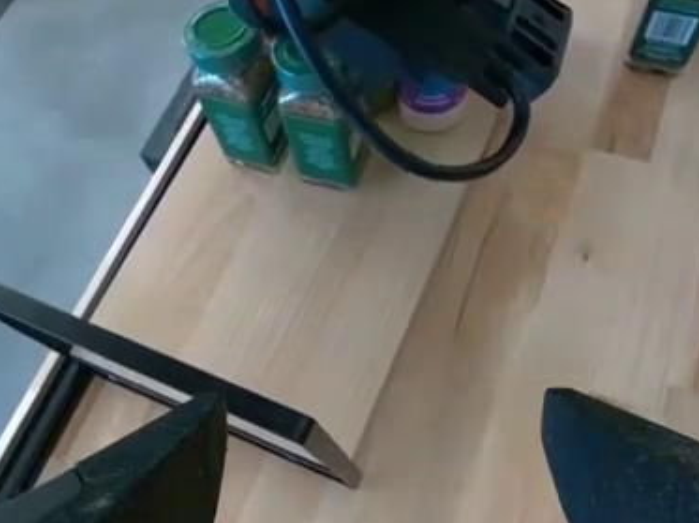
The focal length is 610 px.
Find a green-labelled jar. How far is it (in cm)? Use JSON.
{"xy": [225, 44], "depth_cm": 33.3}
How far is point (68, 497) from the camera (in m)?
0.066
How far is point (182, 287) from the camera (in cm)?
40.1
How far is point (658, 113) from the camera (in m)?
0.451
